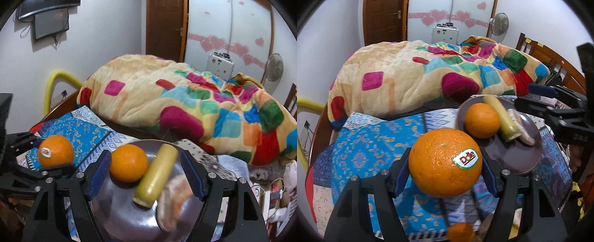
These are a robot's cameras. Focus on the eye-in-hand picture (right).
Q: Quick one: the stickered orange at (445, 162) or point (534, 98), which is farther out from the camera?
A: point (534, 98)
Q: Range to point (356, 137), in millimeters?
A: 173
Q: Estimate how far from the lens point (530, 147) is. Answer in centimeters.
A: 18.1
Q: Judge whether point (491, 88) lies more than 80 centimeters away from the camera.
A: No
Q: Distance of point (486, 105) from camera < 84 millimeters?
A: No
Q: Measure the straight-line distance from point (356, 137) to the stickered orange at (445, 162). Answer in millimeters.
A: 204
